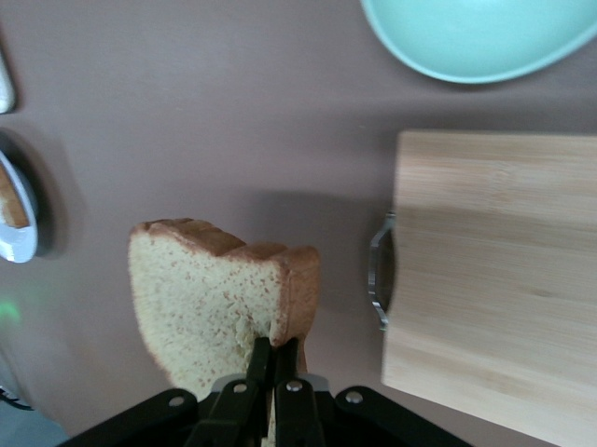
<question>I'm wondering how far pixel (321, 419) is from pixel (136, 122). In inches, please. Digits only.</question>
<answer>15.2</answer>
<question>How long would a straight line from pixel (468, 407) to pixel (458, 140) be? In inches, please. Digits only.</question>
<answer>8.9</answer>
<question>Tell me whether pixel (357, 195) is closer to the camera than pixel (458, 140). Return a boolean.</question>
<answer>false</answer>
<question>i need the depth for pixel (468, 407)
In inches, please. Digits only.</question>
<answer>12.1</answer>
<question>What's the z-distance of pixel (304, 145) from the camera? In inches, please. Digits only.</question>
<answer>12.2</answer>
